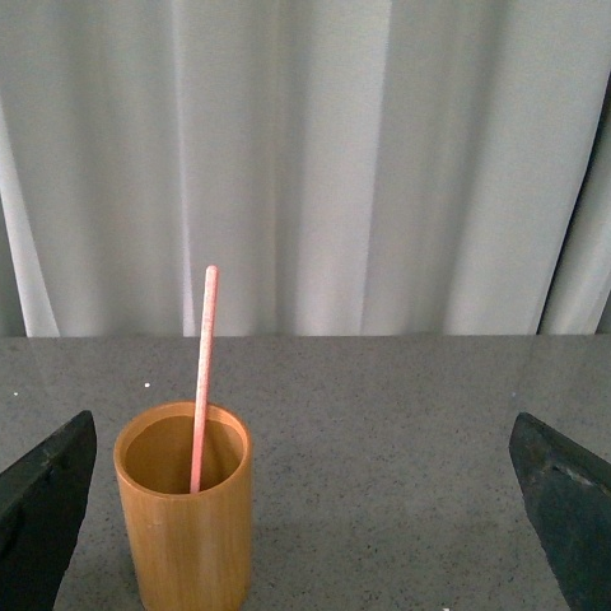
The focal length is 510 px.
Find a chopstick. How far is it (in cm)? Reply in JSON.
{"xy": [203, 374], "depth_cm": 32.5}
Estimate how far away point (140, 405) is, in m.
0.54
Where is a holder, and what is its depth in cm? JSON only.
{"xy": [185, 511], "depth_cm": 27.5}
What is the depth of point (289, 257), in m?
0.62
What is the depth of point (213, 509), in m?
0.28
